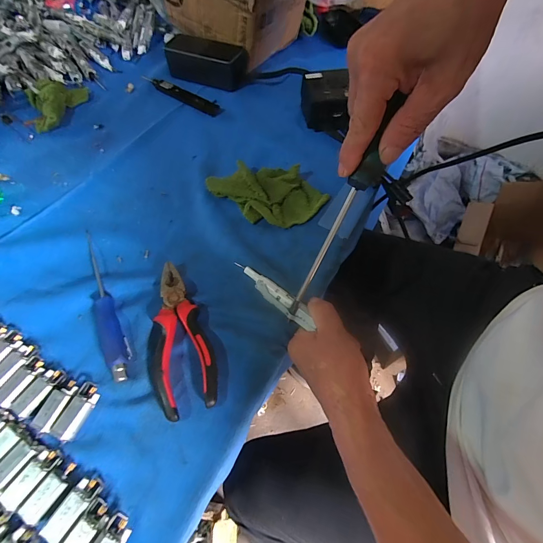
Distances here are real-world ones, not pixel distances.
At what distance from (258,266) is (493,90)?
2.784 ft

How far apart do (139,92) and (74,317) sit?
407 millimetres

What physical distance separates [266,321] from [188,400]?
105 millimetres

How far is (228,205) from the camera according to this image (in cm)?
40.8

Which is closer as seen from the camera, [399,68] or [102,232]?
[399,68]

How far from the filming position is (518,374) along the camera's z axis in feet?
0.97

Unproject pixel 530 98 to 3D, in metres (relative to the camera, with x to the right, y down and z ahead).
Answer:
(0.645, -0.431, 0.780)

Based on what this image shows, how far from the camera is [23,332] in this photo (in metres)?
0.33

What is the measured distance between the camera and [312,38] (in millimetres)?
583

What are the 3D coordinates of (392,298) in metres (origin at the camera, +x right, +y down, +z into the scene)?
(0.201, 0.045, 0.519)

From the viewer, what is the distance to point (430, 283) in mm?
503

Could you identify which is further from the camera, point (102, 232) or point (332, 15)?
point (332, 15)

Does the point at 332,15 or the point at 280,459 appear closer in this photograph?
the point at 280,459

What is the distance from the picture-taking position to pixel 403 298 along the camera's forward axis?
515 mm

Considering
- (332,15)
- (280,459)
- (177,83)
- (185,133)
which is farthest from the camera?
(332,15)

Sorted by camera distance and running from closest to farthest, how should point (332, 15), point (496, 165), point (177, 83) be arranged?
1. point (177, 83)
2. point (332, 15)
3. point (496, 165)

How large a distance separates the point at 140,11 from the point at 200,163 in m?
0.41

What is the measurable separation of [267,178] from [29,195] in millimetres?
323

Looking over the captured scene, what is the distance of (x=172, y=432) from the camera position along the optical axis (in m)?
0.28

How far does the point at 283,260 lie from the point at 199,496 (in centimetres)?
23.6

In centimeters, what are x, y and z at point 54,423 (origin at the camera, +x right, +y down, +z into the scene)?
(-19.0, 13.3, 27.5)

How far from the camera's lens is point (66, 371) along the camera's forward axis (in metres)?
0.31

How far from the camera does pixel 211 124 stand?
484mm
